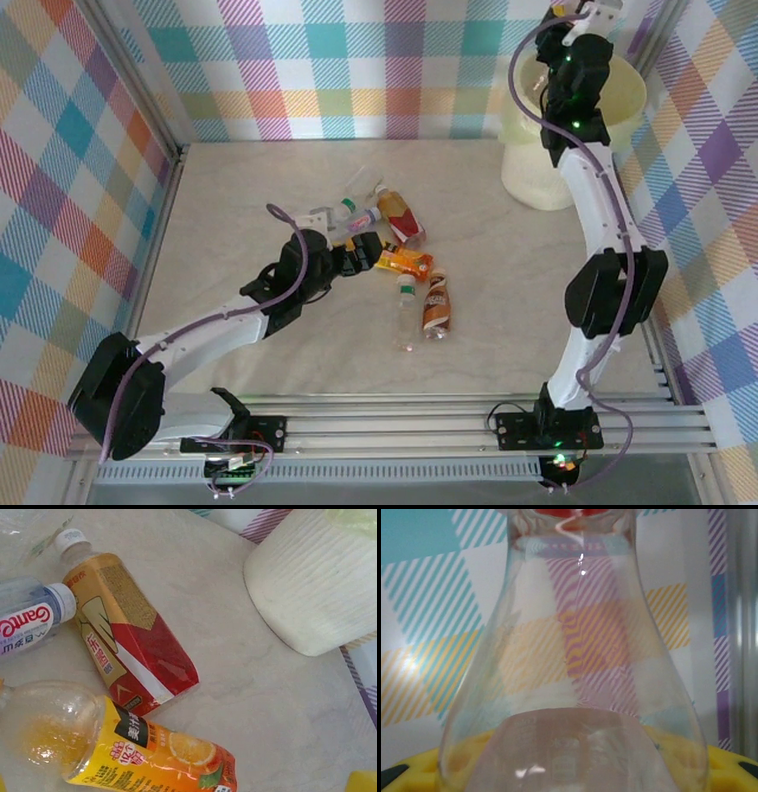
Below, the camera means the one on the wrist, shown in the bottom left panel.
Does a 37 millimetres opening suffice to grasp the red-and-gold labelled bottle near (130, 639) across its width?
no

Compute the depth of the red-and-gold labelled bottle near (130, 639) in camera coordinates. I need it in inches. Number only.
10.5

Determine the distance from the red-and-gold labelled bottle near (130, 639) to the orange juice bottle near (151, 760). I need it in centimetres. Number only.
9.4

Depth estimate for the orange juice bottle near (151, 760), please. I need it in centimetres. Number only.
23.0

